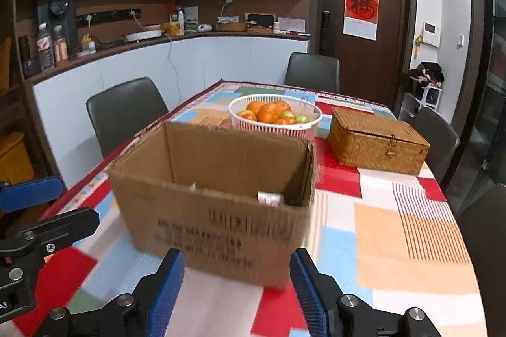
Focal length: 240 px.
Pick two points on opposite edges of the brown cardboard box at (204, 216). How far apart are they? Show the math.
True size: about 19.7 cm
Edge pixels: (196, 267), (220, 128)
Apparent size = sqrt((220 - 196)^2 + (267 - 128)^2) = 141 px
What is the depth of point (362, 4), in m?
1.54
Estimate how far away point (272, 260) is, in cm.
25.5
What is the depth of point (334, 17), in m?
1.72
